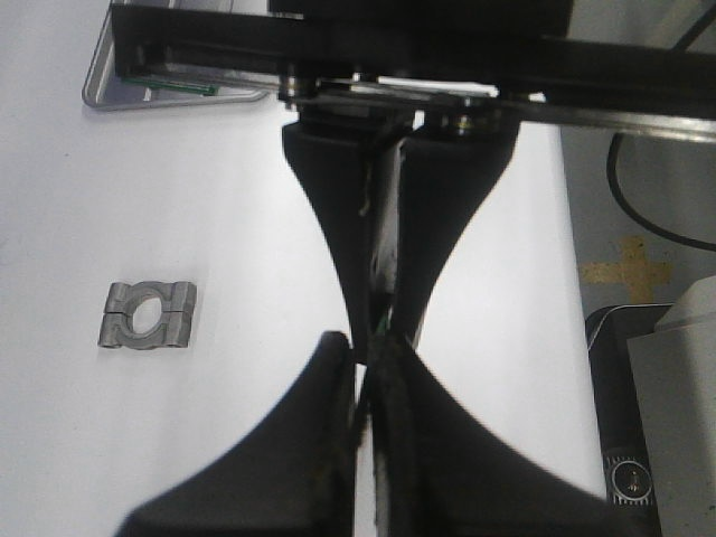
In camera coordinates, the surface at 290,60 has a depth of 11.4 centimeters.
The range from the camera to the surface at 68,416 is 31.5 centimeters.
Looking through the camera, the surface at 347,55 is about 11.1 centimeters away.
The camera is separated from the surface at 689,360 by 67.0 centimeters.
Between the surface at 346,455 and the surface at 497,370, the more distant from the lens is the surface at 497,370.
